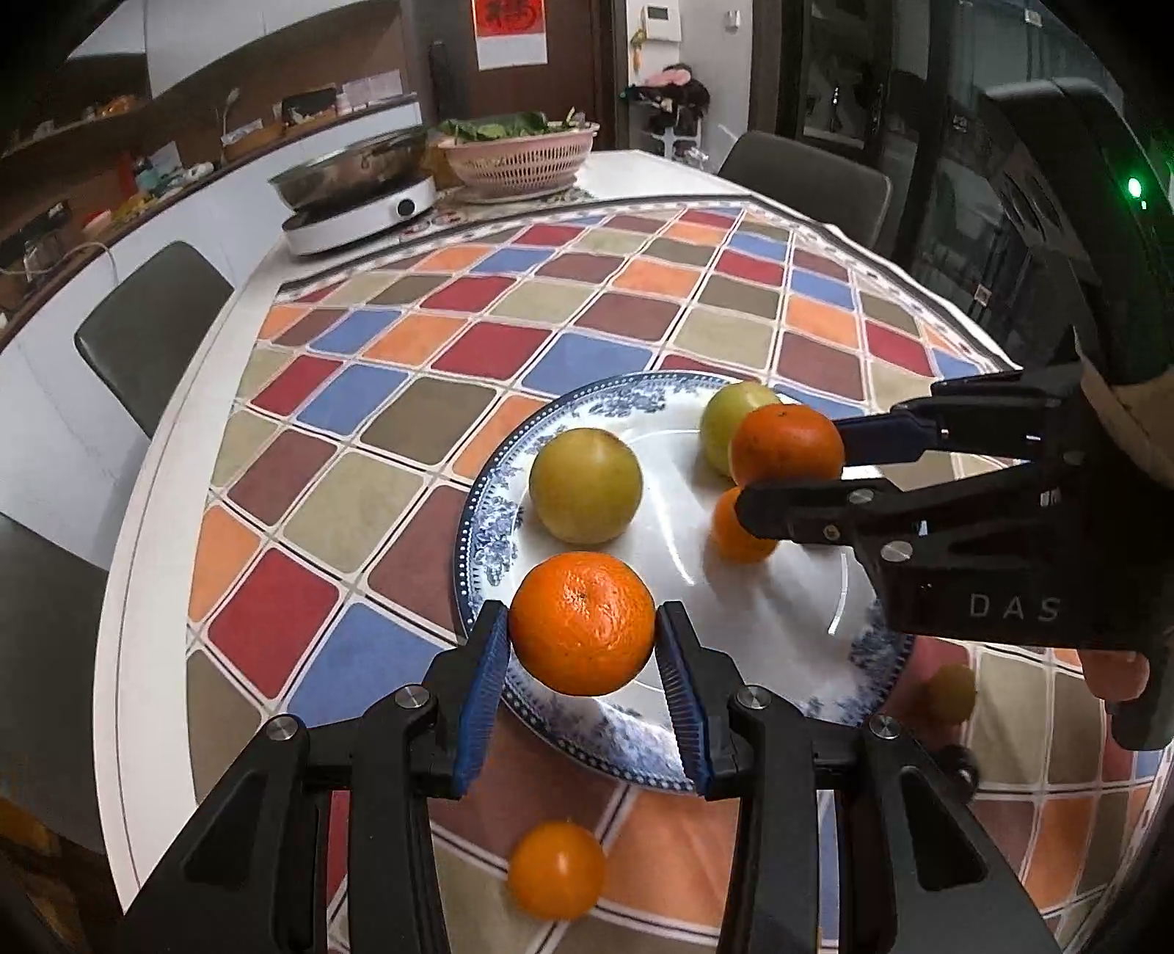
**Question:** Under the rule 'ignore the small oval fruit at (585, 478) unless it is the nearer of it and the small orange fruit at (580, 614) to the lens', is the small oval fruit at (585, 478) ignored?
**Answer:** Yes

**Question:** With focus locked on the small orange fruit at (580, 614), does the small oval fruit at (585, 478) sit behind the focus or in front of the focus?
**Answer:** Behind the focus

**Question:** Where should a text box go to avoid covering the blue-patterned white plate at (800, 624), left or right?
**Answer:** Left

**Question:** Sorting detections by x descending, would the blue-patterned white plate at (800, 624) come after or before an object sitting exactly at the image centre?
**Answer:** Before

